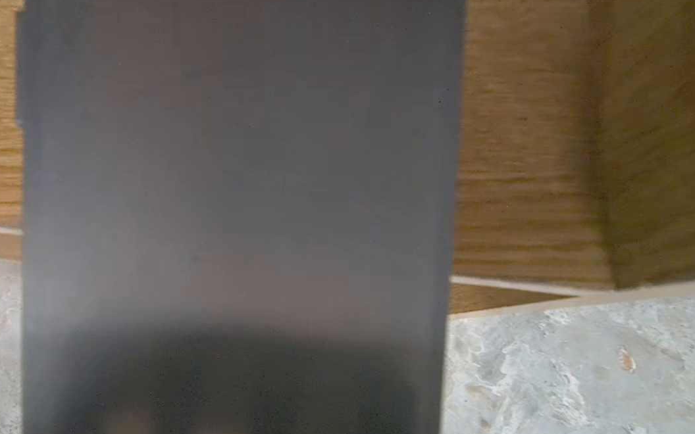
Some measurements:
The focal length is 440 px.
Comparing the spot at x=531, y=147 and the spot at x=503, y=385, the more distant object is the spot at x=503, y=385.
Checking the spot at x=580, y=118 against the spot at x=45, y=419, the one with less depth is the spot at x=45, y=419.
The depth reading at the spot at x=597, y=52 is 5.8 inches.
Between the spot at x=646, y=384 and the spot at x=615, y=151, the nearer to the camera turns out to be the spot at x=615, y=151.
